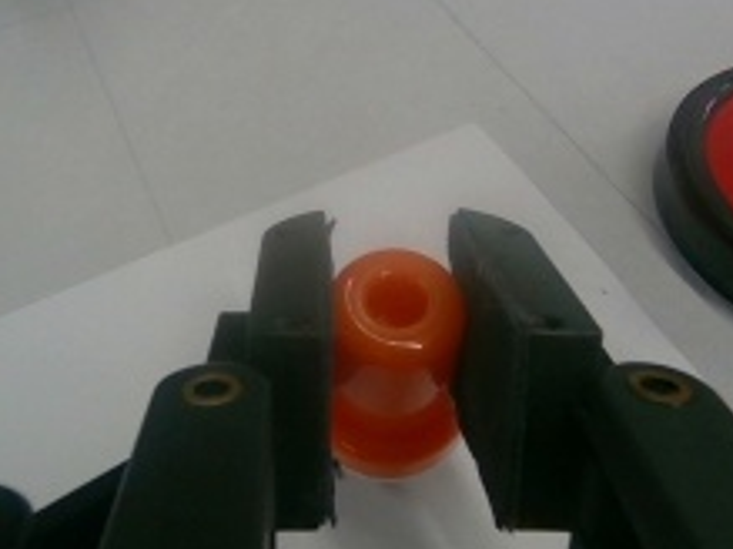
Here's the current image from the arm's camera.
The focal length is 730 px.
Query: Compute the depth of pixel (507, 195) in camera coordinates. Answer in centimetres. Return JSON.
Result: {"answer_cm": 16.1}
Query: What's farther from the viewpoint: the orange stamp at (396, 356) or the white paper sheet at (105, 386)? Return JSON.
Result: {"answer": "white paper sheet"}
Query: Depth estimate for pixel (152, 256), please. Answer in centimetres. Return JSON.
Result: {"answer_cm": 15.2}
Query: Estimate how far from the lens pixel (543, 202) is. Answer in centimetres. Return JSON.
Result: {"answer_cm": 15.9}
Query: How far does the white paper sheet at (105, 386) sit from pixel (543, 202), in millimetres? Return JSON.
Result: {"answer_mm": 98}
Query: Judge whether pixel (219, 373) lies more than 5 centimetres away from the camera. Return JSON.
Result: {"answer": true}
